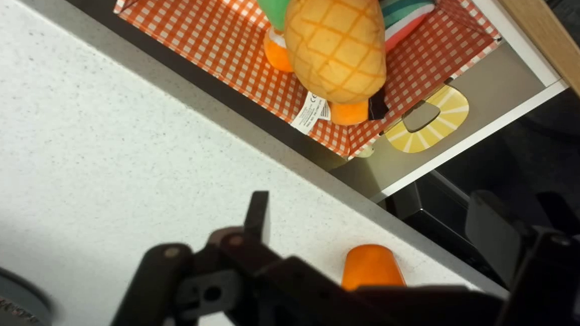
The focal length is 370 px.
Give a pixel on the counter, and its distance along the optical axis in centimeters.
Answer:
(98, 127), 29.6 centimeters

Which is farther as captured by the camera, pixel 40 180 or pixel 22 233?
pixel 22 233

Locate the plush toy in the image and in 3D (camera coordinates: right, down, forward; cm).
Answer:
(335, 41), at (3.3, -8.7, 26.1)

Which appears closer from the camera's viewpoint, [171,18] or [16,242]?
[171,18]

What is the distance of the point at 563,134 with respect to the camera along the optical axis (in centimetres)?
134.4

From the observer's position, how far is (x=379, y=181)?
17.08 inches

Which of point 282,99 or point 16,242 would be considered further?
point 16,242

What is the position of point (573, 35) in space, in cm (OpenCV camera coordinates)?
(86.5, -38.8, 110.7)

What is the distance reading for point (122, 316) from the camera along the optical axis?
85 mm

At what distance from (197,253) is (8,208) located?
0.375m

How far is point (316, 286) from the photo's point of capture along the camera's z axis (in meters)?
0.088

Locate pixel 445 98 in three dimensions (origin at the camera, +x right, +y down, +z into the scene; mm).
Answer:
(137, -57, 322)

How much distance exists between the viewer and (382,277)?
35.3 centimetres

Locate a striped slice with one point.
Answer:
(408, 16)

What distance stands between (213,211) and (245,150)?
3.66 inches

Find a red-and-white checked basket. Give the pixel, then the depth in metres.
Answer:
[207, 41], 0.334 metres

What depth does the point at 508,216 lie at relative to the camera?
0.431 ft

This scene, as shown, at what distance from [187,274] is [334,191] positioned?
252mm

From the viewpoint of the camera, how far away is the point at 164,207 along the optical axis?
1.198ft

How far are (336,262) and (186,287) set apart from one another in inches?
13.10

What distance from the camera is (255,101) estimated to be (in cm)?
34.1
